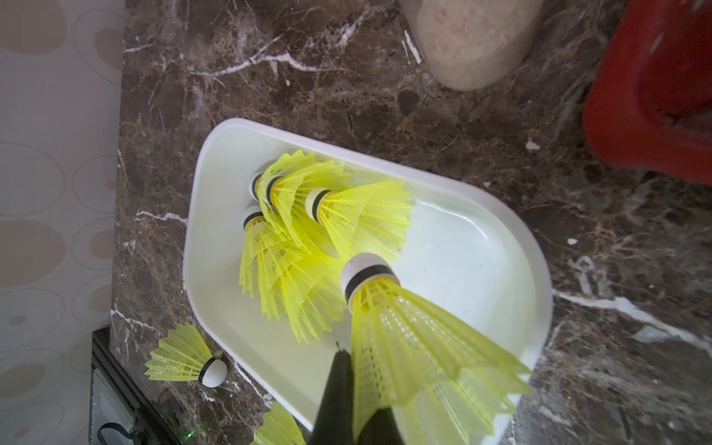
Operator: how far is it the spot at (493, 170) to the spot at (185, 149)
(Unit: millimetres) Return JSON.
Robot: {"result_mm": 355}
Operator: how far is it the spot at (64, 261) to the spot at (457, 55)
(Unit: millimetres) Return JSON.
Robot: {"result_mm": 679}
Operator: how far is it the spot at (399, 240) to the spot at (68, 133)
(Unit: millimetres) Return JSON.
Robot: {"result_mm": 581}
